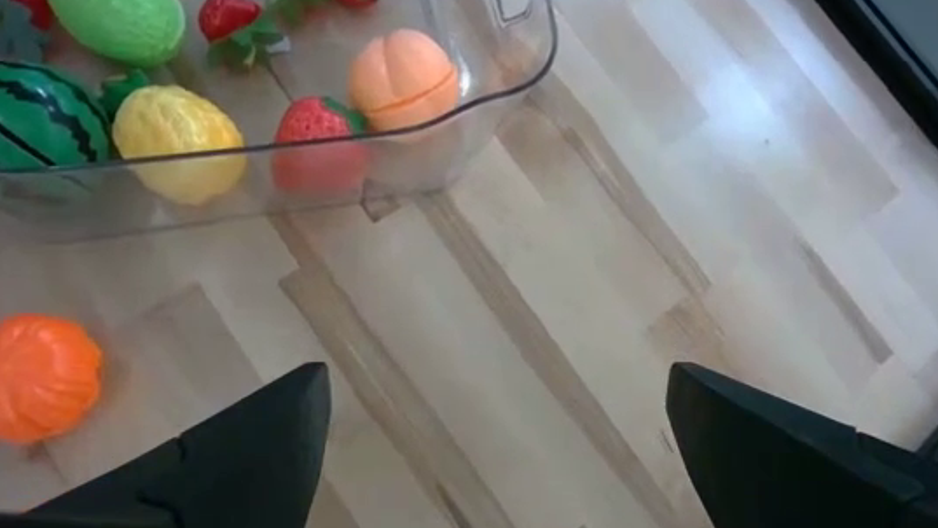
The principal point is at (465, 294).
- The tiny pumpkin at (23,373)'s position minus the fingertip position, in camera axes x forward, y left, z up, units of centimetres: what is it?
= [10.6, 17.9, -1.3]
